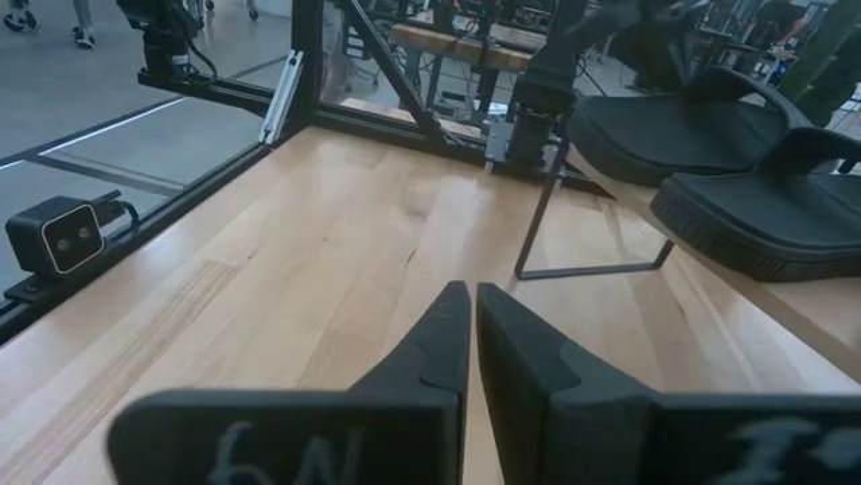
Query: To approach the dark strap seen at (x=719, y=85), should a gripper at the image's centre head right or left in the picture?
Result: Right
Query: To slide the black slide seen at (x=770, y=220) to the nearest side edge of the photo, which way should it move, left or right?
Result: Right
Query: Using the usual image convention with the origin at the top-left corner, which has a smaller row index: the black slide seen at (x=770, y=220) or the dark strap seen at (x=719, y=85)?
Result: The dark strap
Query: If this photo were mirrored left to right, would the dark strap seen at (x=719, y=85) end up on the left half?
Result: Yes
